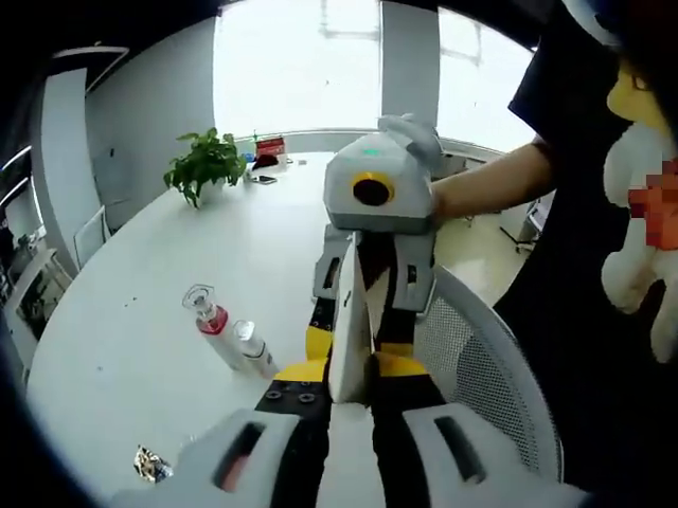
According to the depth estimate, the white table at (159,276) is 46.7 cm from the camera.
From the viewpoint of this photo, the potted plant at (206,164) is 73.7 cm away.
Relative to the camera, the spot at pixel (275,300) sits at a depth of 43.6 cm.
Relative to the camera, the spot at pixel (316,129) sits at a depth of 212.1 cm.
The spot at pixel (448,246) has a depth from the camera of 205.5 cm.
